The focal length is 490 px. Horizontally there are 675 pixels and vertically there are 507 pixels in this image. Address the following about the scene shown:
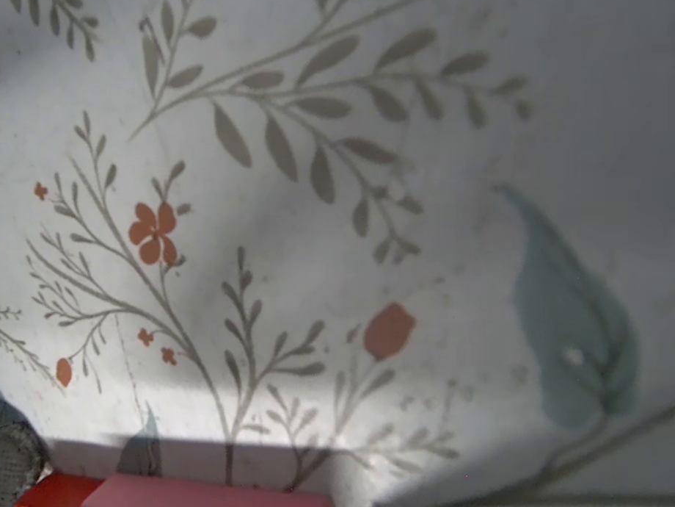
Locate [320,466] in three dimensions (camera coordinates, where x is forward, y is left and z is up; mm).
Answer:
(97, 4, -39)

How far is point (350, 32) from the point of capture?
7.7cm

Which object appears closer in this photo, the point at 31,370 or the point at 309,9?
the point at 309,9

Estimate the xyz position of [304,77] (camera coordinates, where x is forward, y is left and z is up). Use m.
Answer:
(0.080, 0.006, 0.026)

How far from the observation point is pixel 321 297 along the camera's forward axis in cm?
8.9

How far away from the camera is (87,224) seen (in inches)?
3.98

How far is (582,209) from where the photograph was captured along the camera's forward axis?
0.075m

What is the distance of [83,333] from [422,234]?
0.269 feet

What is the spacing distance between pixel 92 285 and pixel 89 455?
0.160 feet

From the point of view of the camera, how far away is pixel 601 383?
7.9cm

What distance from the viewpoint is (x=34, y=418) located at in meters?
0.126

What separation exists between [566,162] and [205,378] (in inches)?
2.83

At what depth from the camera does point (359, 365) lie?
0.090 metres

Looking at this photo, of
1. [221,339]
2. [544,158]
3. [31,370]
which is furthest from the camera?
[31,370]

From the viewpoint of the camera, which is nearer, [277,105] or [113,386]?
[277,105]

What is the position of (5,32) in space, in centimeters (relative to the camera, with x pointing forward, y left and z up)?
(9.5, 7.2, 4.5)

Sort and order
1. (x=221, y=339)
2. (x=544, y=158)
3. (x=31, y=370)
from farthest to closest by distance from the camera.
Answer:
1. (x=31, y=370)
2. (x=221, y=339)
3. (x=544, y=158)

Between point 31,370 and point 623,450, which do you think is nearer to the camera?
point 623,450

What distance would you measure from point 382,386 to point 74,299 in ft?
0.242

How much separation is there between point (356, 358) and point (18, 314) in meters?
0.092

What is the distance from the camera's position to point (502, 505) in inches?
3.46

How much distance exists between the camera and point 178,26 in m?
0.084
